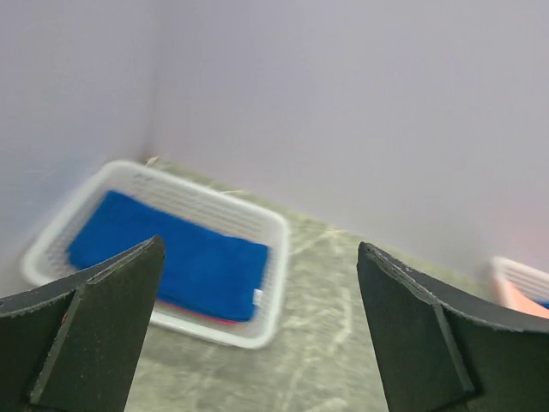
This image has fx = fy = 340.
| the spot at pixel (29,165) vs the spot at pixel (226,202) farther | The spot at pixel (226,202) |
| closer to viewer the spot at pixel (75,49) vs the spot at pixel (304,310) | The spot at pixel (75,49) |
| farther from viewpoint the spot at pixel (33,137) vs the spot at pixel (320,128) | The spot at pixel (320,128) |
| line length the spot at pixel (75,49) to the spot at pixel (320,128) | 43 cm |
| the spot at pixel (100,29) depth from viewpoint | 43 cm |
